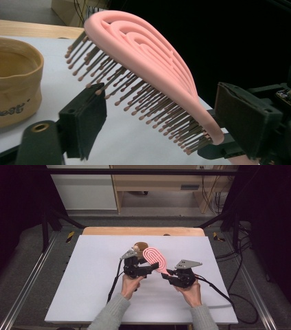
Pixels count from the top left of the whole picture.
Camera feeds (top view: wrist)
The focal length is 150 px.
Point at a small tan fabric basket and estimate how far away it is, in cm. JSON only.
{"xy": [16, 79], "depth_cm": 13.6}
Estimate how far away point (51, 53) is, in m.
0.292
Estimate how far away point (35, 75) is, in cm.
14.9
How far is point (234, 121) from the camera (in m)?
0.080
